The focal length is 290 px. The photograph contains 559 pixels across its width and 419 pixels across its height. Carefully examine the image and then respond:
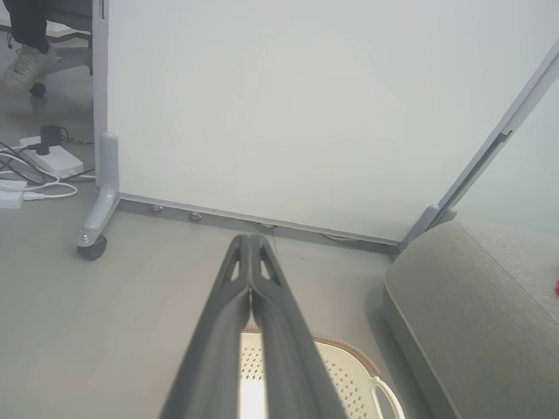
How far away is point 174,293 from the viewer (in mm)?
626

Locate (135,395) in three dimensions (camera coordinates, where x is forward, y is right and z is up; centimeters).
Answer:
(44.0, -24.2, -31.5)

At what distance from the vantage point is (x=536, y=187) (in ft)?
3.113

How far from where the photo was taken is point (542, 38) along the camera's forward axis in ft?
2.204

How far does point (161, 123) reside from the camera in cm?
63.9

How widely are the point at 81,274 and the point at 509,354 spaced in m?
0.801

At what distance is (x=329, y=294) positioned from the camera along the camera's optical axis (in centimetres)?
79.3

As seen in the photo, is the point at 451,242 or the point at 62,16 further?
the point at 62,16

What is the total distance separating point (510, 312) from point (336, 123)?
0.505 metres

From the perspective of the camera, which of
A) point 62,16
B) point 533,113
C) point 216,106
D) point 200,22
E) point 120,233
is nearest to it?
point 200,22

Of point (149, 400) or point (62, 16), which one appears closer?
point (149, 400)

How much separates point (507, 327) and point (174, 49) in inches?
30.09

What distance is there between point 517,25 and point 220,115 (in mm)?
685

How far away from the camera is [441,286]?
56.9 centimetres

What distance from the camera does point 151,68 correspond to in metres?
0.572

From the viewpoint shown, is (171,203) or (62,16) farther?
(62,16)

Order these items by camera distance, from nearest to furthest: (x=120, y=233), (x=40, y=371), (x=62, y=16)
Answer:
(x=40, y=371) < (x=120, y=233) < (x=62, y=16)

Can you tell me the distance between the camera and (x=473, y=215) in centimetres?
97.9

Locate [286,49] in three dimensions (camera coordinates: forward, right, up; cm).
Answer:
(59.8, 1.5, 33.0)

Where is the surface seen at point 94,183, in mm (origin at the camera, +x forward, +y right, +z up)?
(846, -580, 83)

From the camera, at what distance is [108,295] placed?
1.858 feet

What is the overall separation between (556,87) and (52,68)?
1813 millimetres

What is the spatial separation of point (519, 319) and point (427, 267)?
18.3 cm
